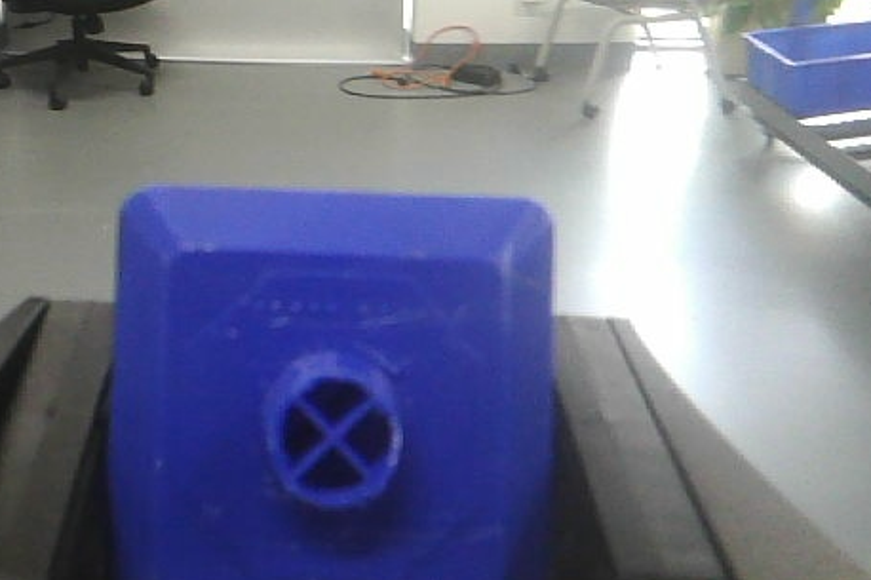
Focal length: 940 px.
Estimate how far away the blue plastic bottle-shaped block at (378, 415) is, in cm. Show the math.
Real size ≈ 4.2 cm
Edge pixels: (113, 407), (552, 421)
Size in the image = √((552 - 113)² + (421 - 407)²) = 439 px
Depth = focal length × real size / size in the image = 940 × 4.2 / 439 = 9.0 cm
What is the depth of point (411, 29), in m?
3.65
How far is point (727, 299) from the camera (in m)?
2.10
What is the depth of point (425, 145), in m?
2.94
